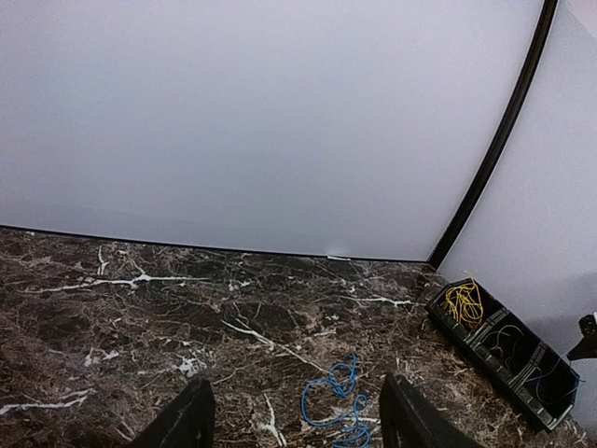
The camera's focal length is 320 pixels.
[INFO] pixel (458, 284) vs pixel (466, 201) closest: Pixel (458, 284).
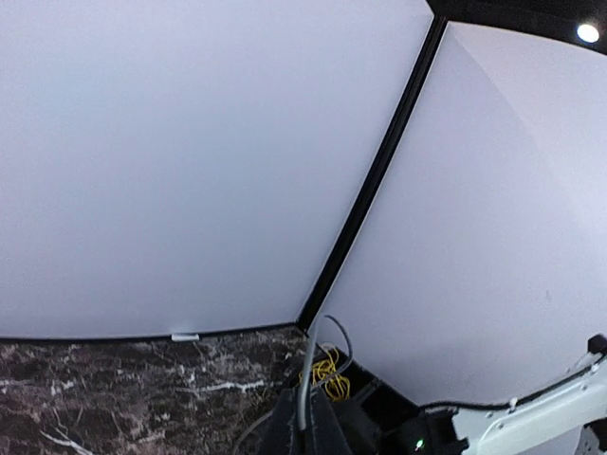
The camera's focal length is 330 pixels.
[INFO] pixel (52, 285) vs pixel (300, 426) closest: Pixel (300, 426).
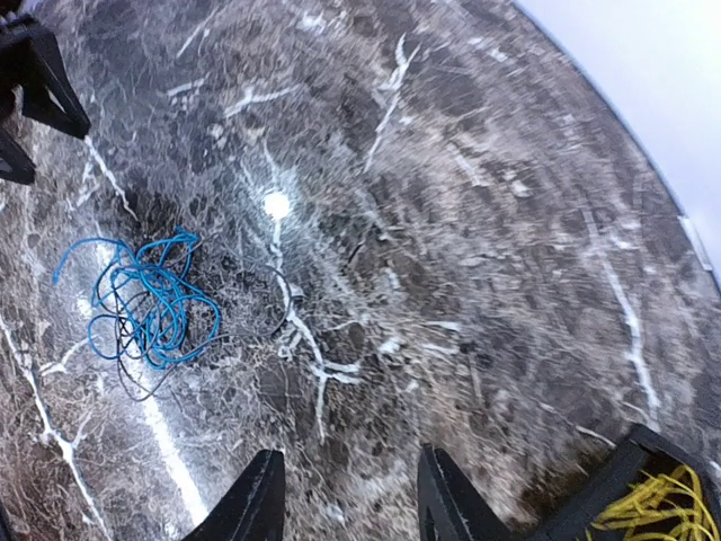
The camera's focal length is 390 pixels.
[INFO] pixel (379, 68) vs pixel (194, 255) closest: Pixel (194, 255).
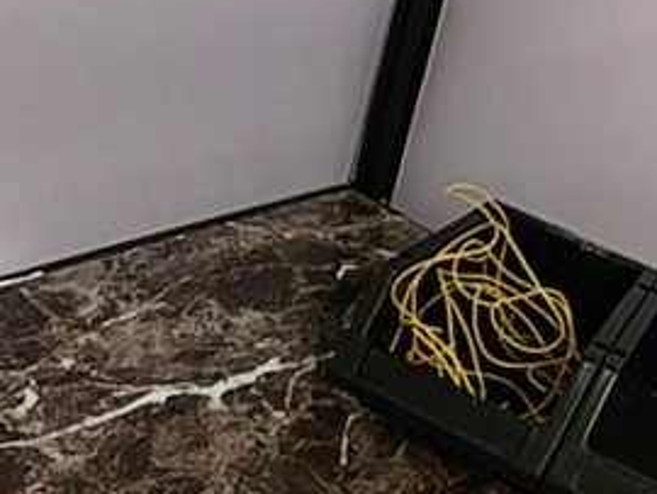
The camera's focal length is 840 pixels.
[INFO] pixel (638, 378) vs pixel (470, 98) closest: Pixel (638, 378).
